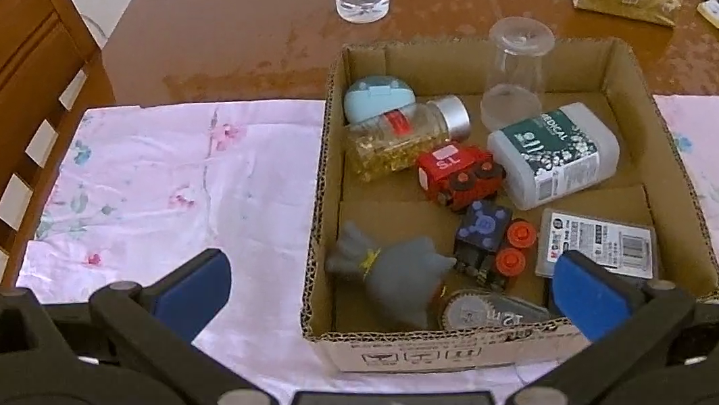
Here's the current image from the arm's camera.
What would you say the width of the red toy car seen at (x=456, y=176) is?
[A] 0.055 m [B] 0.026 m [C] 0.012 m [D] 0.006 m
A
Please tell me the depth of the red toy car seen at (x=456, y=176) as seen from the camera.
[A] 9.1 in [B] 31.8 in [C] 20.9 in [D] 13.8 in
D
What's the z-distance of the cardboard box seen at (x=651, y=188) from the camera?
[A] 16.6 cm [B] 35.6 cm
B
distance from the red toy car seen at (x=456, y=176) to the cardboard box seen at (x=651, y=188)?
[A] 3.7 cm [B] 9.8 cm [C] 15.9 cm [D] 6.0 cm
C
